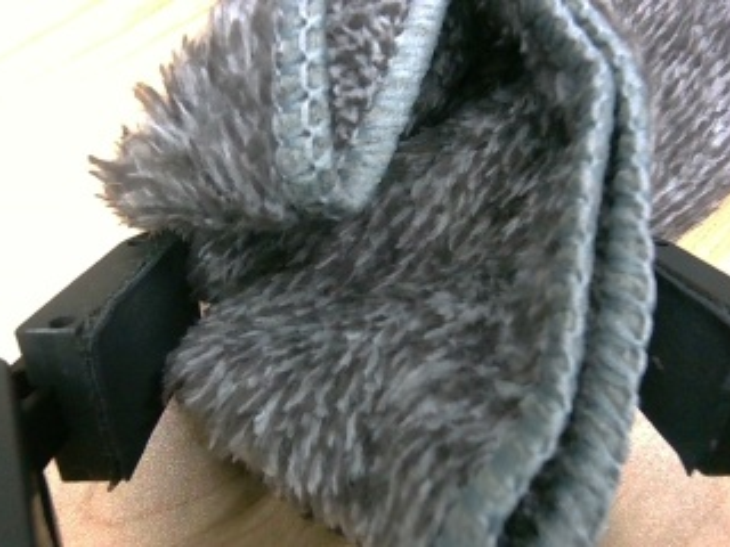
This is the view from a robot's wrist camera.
From the lens, the spot at pixel (238, 126) is about 3 inches away.
The spot at pixel (231, 265) is at a depth of 3 inches.
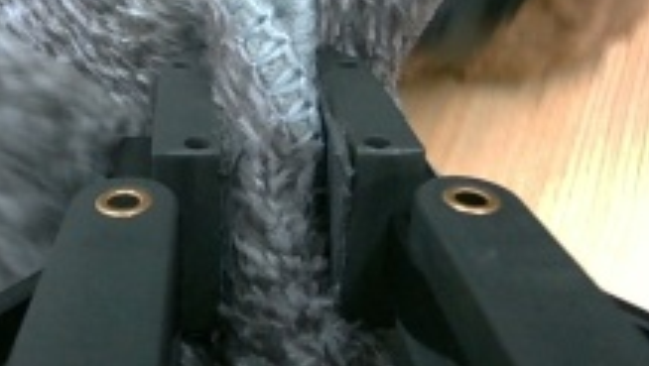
From the lens, the spot at pixel (546, 174) is about 8 inches away.
The spot at pixel (266, 4) is at a depth of 4 inches.
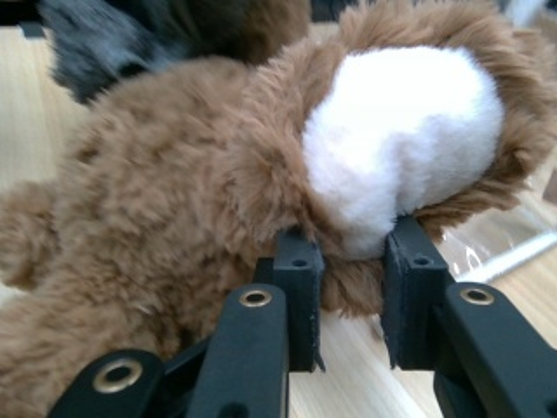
From the lens, the spot at pixel (429, 65) is about 3 inches away.
The spot at pixel (277, 218) is at a depth of 4 inches.
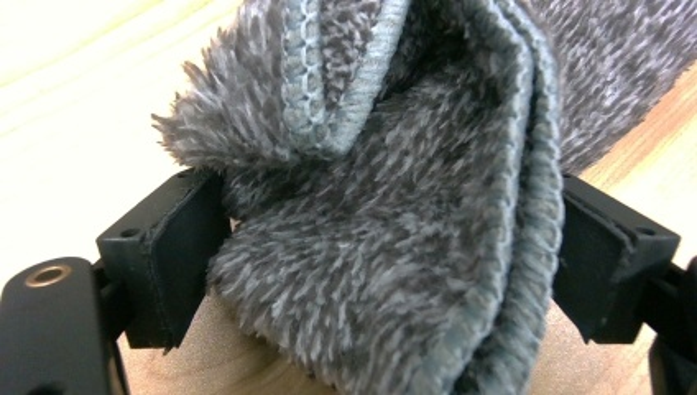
From the lens, the spot at pixel (632, 74) is about 3 inches away.
The spot at pixel (392, 109) is at a depth of 3 inches.
